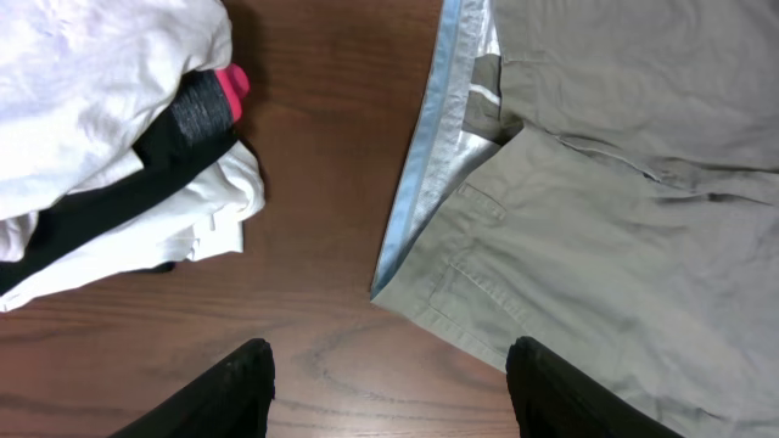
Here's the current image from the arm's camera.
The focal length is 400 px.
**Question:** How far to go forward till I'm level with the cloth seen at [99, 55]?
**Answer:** Measured along the approach axis, the fingertips are short of the cloth seen at [99, 55] by 17.2 cm.

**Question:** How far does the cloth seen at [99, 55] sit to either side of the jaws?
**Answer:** Seen from the wrist camera, the cloth seen at [99, 55] is offset from the fingertips by 16.9 cm left.

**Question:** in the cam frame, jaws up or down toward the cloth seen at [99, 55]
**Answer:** To point right at the cloth seen at [99, 55], the image-frame shift for the gripper is up.

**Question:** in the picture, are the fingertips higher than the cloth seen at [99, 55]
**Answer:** No.

